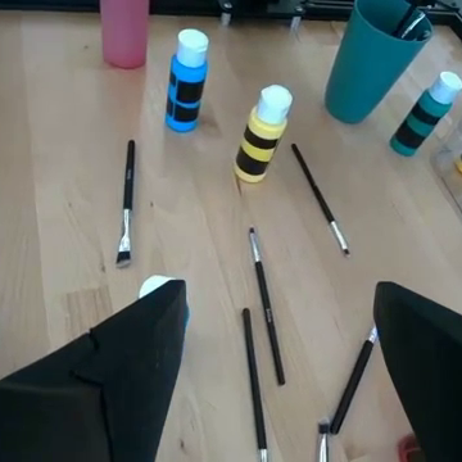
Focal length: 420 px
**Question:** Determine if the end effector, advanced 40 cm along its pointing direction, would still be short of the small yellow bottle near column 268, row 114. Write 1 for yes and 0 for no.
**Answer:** 0

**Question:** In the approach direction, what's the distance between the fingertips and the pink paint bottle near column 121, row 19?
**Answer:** 37.5 cm

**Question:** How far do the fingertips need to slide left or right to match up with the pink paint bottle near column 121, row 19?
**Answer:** 13.9 cm left

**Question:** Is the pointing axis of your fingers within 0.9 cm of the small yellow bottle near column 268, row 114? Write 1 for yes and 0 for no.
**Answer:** 0

